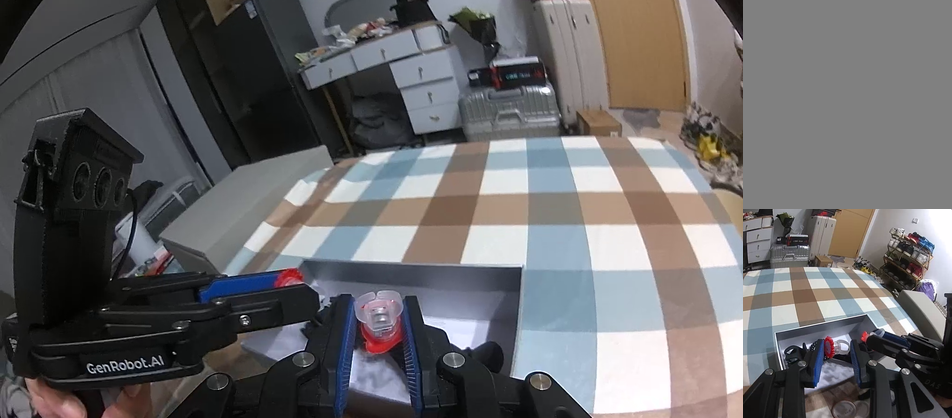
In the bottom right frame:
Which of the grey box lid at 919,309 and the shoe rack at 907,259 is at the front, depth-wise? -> grey box lid
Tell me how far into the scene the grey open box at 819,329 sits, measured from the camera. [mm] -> 185
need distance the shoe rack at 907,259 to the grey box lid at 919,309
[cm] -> 128.4
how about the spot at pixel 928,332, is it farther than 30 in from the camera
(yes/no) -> no
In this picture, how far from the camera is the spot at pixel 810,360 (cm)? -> 7.8
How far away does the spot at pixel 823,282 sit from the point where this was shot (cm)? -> 38.1
